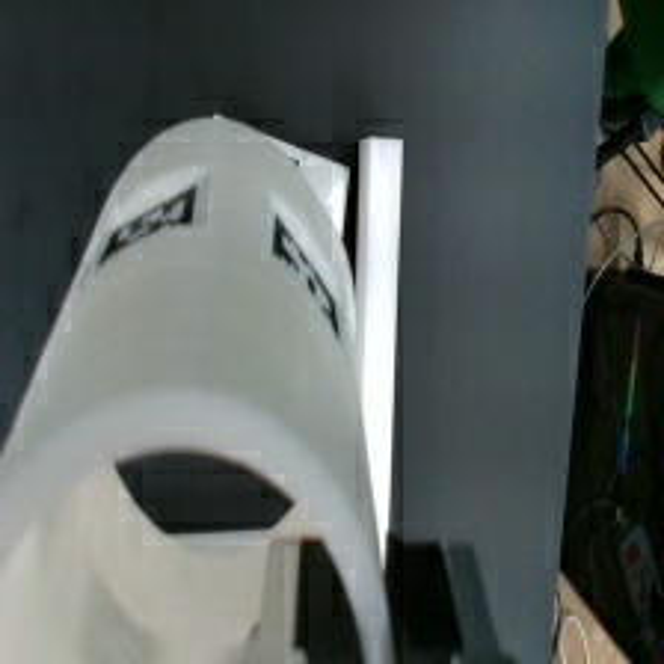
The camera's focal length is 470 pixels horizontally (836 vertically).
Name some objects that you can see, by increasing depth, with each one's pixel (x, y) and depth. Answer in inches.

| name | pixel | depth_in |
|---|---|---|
| white rectangular bar | [380, 161] | 11.0 |
| green chair | [632, 96] | 31.0 |
| white power strip | [641, 579] | 42.7 |

